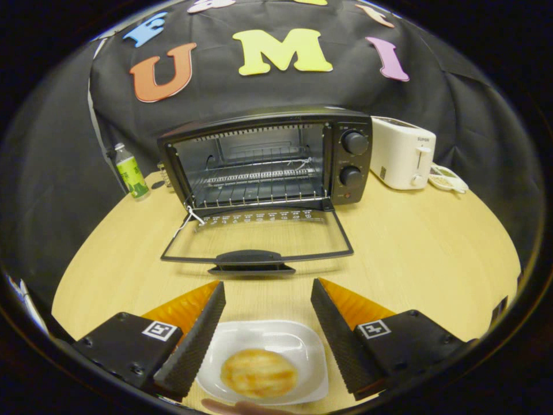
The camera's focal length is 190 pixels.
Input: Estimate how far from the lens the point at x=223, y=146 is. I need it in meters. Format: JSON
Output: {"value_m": 0.458}
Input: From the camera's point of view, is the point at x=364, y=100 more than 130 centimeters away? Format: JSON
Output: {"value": false}
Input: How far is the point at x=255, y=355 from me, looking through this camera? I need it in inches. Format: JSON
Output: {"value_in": 4.8}
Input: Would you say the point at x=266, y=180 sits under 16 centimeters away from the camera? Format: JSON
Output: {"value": false}
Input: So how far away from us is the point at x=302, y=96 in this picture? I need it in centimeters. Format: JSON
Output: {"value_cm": 54.5}
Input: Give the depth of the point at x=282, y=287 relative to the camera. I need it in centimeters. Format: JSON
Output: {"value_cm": 21.6}
